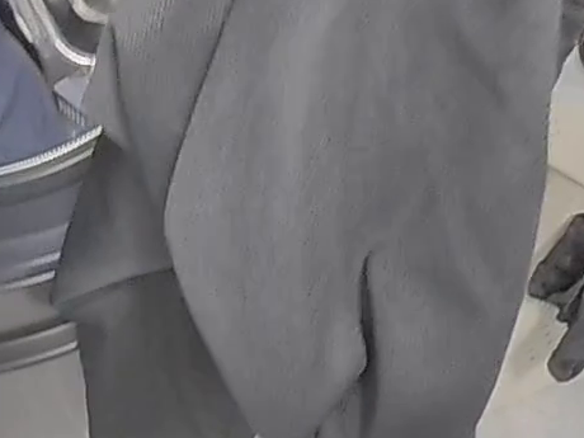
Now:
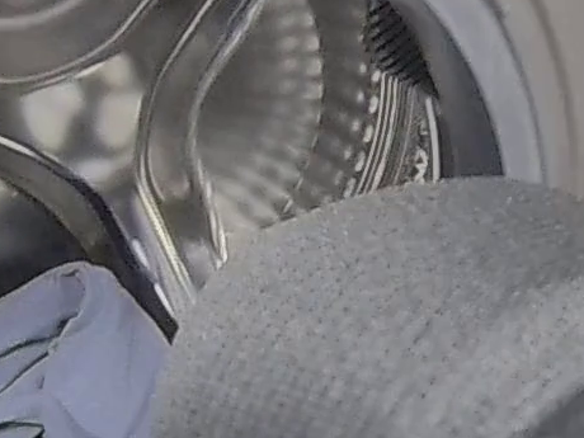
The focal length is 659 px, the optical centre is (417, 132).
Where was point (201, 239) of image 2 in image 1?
out of view
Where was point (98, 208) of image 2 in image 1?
out of view
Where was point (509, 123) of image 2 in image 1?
out of view
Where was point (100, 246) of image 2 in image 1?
out of view
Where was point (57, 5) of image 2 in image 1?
out of view
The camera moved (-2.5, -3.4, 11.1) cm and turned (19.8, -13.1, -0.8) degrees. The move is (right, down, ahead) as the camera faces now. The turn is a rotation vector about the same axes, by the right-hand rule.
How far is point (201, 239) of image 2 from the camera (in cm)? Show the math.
Match in image 1: out of view, so can't triangulate
Depth ≈ 49.2 cm
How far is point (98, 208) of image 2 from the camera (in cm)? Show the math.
Match in image 1: out of view, so can't triangulate
Depth ≈ 43.4 cm
